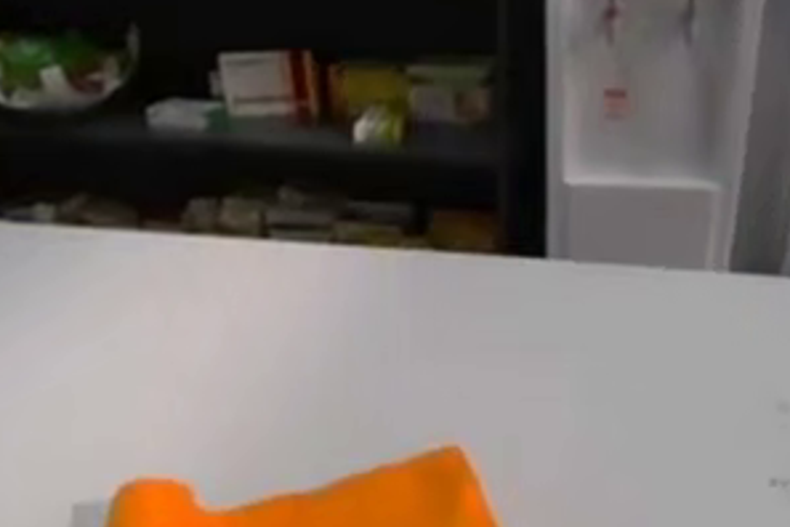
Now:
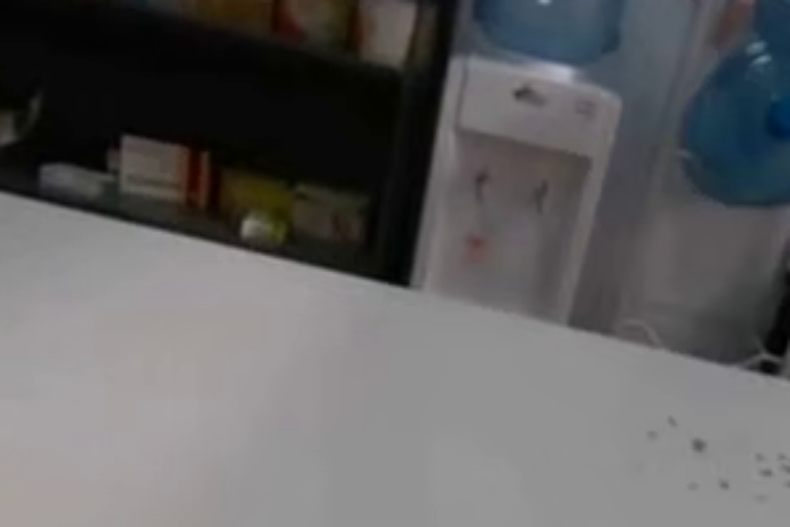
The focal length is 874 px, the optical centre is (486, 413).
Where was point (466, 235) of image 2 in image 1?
[603, 89]
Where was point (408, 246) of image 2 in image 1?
[543, 112]
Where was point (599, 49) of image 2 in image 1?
out of view
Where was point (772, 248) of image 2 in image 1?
out of view
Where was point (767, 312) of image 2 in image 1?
out of view
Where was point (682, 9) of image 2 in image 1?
out of view
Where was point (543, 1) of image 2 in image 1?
out of view
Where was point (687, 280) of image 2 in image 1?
out of view
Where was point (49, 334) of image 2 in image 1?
out of view
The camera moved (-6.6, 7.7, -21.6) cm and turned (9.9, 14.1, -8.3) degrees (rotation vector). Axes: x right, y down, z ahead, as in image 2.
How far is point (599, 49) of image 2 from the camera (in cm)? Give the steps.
In image 1: out of view, so can't triangulate
Estimated depth: about 151.3 cm
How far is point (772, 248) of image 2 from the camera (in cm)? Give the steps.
In image 1: out of view, so can't triangulate
Estimated depth: about 191.5 cm
